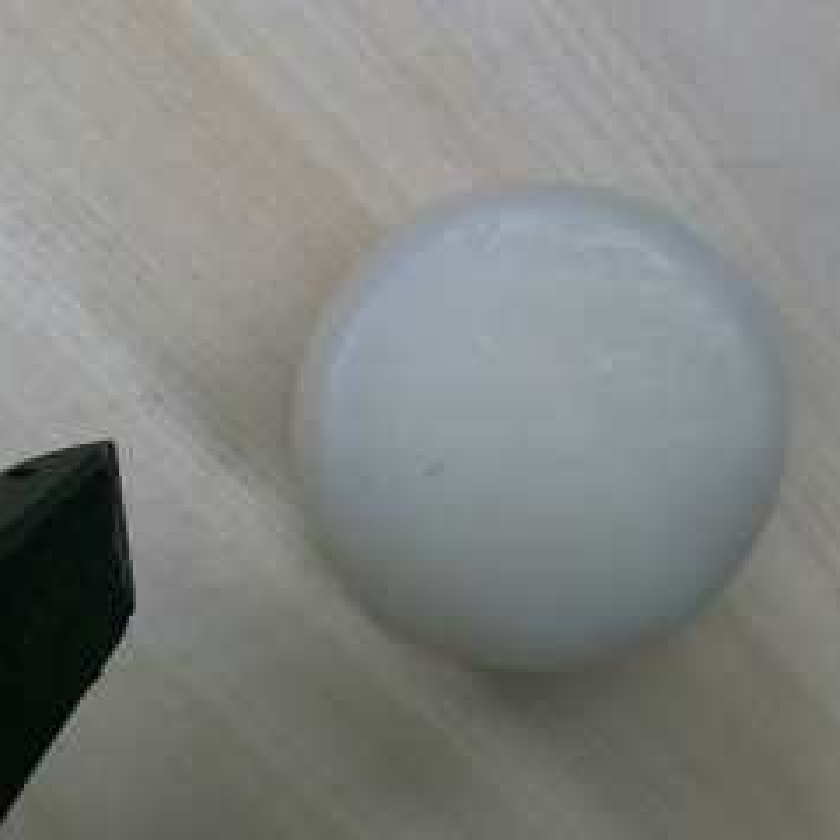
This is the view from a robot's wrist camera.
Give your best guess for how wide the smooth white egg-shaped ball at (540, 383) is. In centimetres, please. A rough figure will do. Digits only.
6
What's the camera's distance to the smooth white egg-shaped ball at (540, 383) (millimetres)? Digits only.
91
